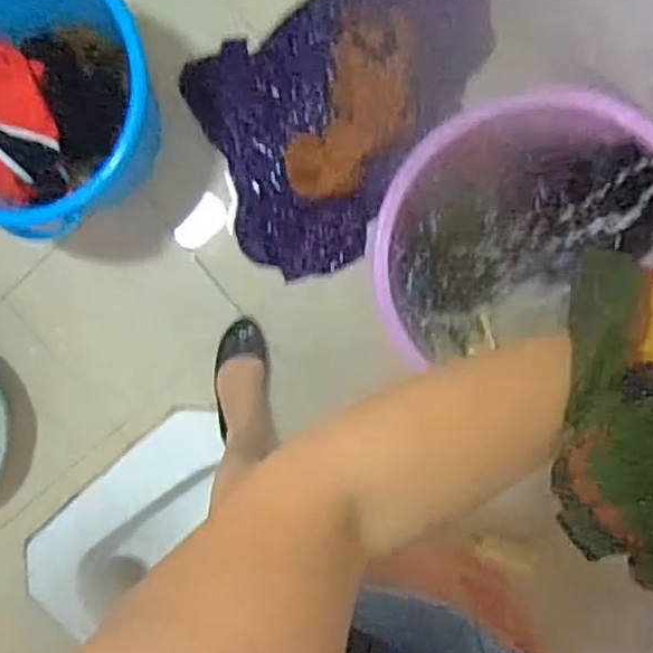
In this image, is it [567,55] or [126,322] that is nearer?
[567,55]

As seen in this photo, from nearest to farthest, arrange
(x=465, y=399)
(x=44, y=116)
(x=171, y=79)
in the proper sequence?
1. (x=465, y=399)
2. (x=44, y=116)
3. (x=171, y=79)

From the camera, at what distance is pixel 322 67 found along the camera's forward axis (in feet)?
3.714

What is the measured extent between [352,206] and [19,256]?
526 mm

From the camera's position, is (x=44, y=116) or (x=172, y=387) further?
(x=172, y=387)

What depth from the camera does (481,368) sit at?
1.032 ft

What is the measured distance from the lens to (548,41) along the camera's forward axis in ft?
3.526

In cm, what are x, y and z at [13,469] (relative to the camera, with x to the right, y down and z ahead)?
(-49.8, 22.6, 111.4)

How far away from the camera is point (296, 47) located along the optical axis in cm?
113.2

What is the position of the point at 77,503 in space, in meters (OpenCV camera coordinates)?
(-0.414, 0.295, 1.171)

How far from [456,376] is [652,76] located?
770 mm

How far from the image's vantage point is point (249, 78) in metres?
1.127

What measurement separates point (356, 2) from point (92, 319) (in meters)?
0.618

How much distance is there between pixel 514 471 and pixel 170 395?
95.9 centimetres

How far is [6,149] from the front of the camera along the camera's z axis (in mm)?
968

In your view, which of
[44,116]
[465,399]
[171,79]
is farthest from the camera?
[171,79]

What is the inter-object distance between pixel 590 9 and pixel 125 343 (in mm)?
792

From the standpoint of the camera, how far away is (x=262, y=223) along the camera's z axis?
115.3cm

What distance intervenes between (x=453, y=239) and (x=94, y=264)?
0.549 meters

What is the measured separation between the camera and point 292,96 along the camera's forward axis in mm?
1130

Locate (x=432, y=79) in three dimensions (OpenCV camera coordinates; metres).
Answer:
(0.147, -0.351, 1.142)

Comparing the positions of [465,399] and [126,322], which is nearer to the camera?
[465,399]

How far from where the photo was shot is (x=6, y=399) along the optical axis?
1084 millimetres
